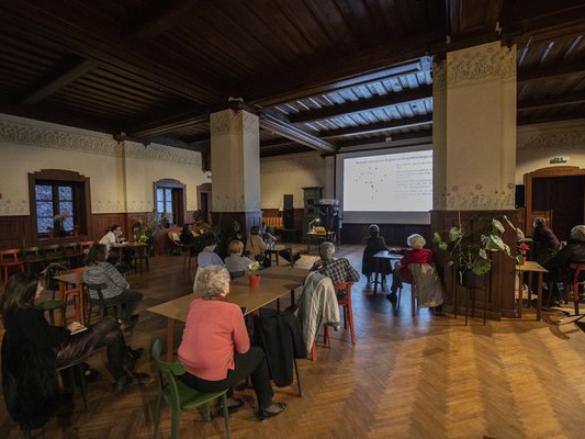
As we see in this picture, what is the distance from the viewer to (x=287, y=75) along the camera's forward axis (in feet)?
17.1

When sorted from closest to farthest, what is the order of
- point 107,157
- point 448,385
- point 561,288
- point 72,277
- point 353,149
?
point 448,385 < point 72,277 < point 561,288 < point 107,157 < point 353,149

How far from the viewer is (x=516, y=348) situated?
310cm

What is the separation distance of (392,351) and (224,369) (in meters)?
1.95

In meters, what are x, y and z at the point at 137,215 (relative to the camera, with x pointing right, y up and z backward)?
(-4.58, 0.11, -8.66)

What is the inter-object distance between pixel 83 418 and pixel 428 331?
3.35 meters

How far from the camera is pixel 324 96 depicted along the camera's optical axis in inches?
251

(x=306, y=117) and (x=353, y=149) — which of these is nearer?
(x=306, y=117)

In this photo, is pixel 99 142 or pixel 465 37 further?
pixel 99 142

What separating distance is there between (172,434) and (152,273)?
544cm

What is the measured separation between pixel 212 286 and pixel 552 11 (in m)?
4.70

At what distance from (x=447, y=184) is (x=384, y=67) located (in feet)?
6.43

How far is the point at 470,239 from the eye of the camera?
12.7 ft

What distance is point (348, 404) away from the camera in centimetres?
224

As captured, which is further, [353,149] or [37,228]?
[353,149]

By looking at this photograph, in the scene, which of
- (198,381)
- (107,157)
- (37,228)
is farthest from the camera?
(107,157)

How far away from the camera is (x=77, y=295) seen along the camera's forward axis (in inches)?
141

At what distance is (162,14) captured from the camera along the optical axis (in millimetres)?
3382

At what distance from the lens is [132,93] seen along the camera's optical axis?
19.9 ft

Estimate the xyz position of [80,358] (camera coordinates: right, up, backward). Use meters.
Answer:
(-1.52, -1.00, -2.09)

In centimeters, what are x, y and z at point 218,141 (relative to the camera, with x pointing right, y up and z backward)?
(-149, 158, -597)

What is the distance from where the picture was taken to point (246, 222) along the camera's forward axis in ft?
19.3

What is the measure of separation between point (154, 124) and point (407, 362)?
24.4ft
